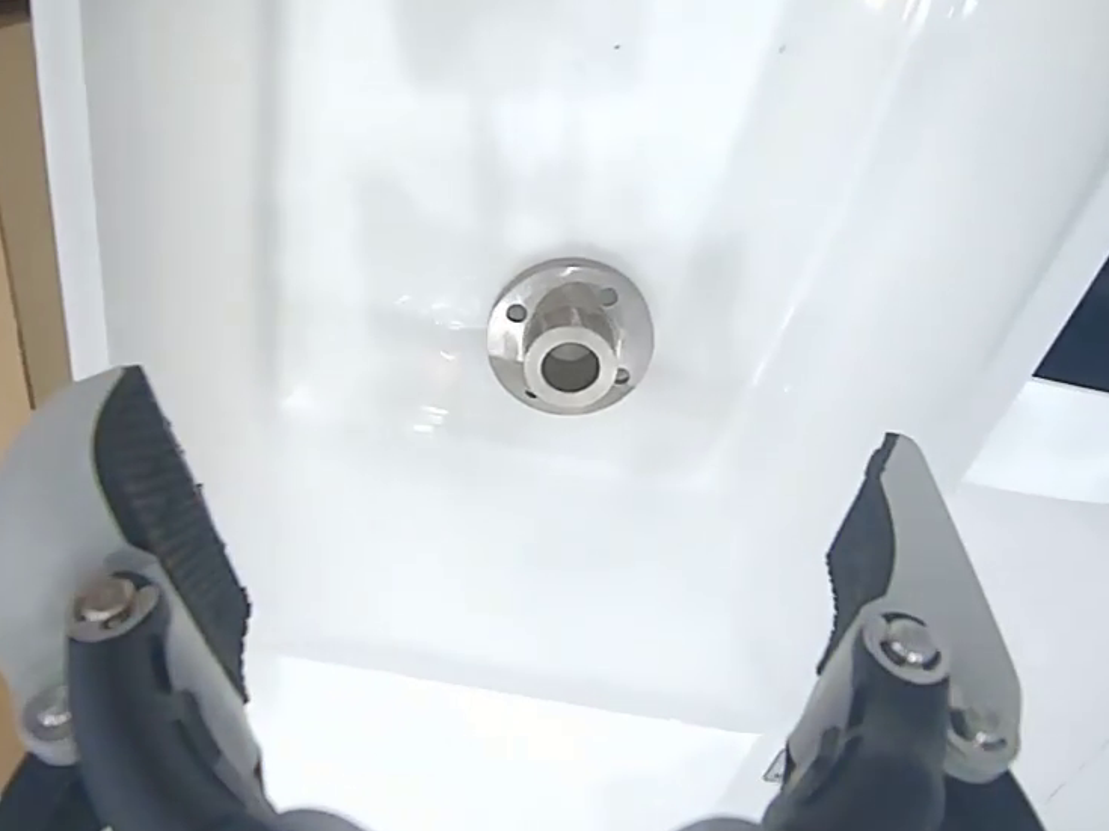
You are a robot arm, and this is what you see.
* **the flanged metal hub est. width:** 2.2 in
